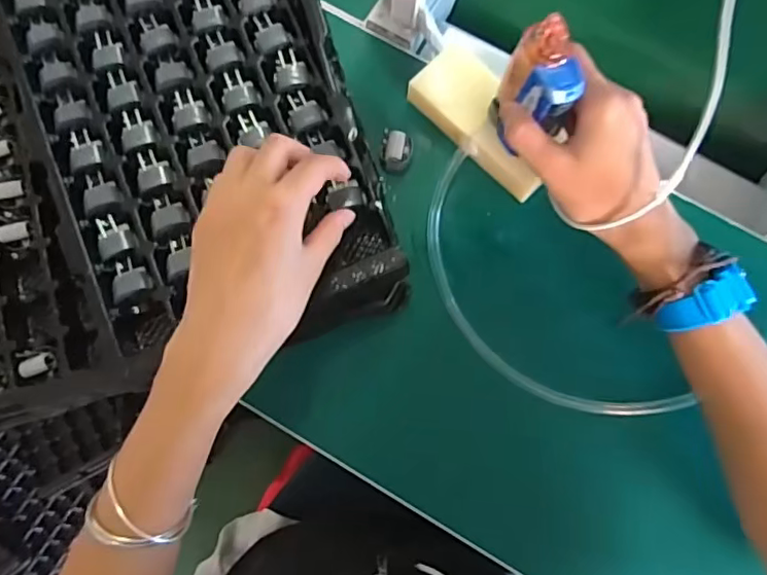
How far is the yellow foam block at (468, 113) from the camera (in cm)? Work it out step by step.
Endpoints: (417, 73), (540, 186)
Physical size ≈ 12.2 cm
Size in pixels = √((540 − 417)² + (186 − 73)²) = 167 px
Focal length ≈ 600 px
Depth = focal length × physical size ÷ size in pixels = 600 × 12.2 ÷ 167 = 43.8 cm
